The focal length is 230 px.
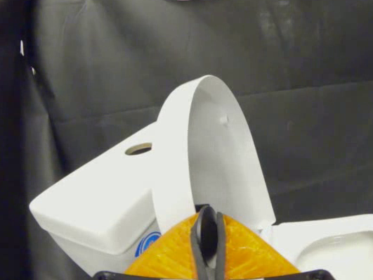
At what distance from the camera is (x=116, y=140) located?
1.956 feet

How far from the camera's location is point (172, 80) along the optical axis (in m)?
0.56

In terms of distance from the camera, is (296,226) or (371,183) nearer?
(296,226)

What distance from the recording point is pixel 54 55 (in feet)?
1.66

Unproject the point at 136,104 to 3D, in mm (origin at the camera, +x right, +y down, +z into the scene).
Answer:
(-129, -104, 571)

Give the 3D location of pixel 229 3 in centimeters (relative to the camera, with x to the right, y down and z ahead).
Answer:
(9.9, -39.5, 48.1)

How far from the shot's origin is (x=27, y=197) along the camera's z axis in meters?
0.41

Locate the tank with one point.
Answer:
[98, 203]

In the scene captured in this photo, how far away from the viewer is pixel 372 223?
35.6 cm

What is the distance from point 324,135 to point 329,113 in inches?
3.08

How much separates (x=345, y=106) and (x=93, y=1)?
815 millimetres

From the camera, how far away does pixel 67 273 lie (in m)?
0.38

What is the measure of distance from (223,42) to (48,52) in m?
0.47

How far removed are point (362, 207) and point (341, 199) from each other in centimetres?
14.8

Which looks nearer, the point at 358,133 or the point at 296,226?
the point at 296,226

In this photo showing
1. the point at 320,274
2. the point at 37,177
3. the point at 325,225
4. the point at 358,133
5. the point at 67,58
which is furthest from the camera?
the point at 358,133

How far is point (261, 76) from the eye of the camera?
0.55 m

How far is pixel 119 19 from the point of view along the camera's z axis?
500mm
